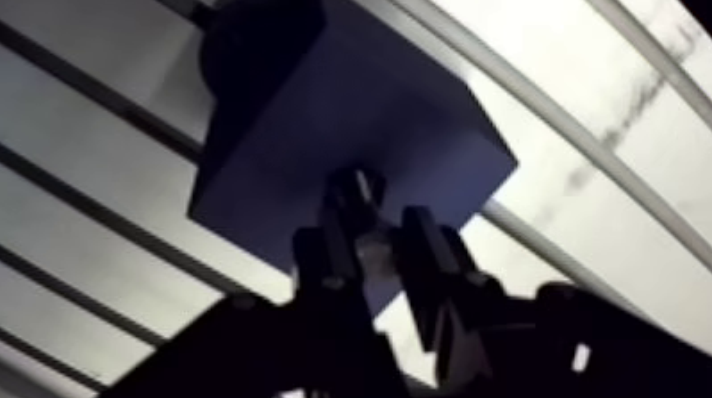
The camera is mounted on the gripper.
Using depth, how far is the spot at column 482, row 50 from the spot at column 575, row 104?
roughly 0.05 m

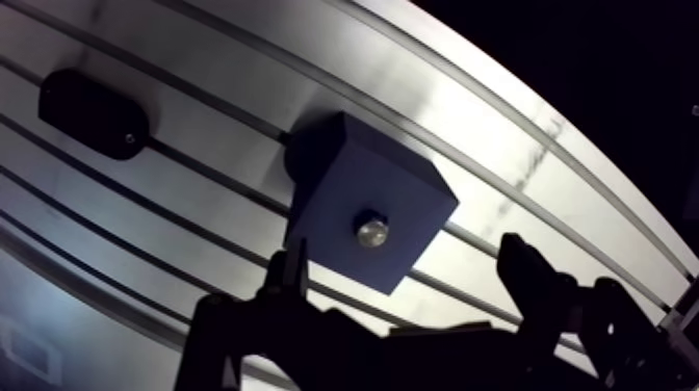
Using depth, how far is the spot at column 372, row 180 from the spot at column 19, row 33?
roughly 0.31 m

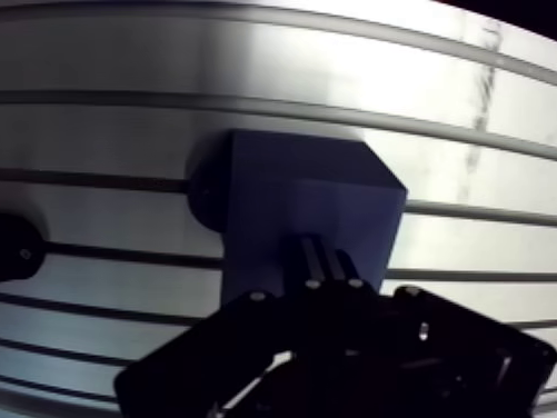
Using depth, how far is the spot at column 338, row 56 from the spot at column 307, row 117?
roughly 0.04 m

